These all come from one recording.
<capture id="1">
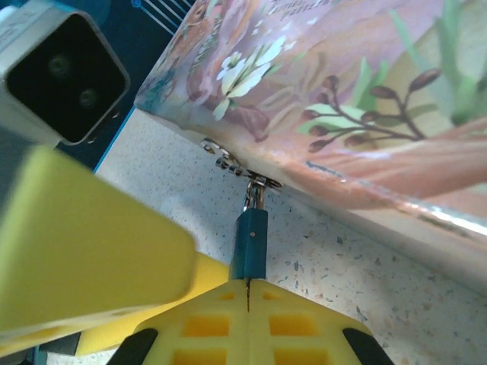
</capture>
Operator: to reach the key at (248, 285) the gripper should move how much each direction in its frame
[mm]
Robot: 0 mm left, 8 mm up and 4 mm back.
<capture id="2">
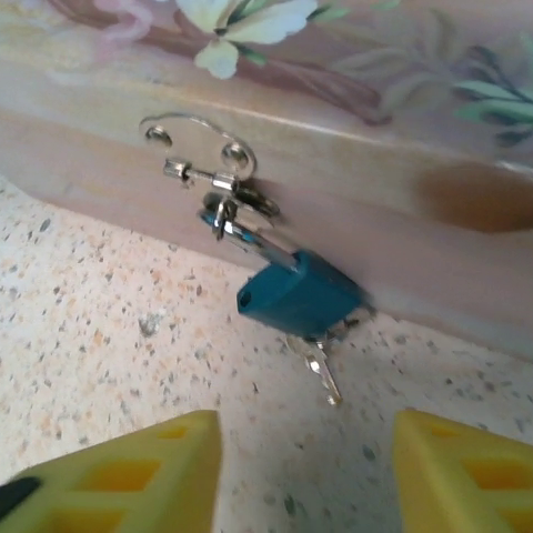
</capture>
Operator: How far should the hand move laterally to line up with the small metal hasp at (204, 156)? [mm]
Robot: 19 mm left.
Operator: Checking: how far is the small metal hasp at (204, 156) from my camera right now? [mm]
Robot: 79 mm.
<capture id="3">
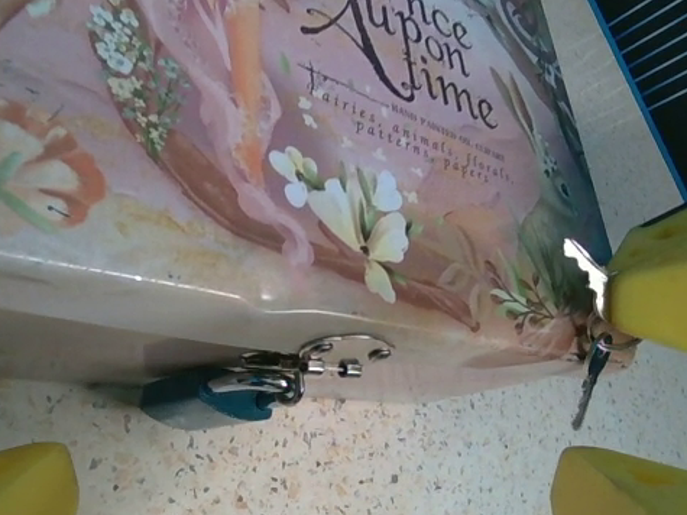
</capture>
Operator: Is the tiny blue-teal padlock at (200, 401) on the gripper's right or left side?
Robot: Left.
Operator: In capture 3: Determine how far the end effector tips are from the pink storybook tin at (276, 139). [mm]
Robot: 61 mm.
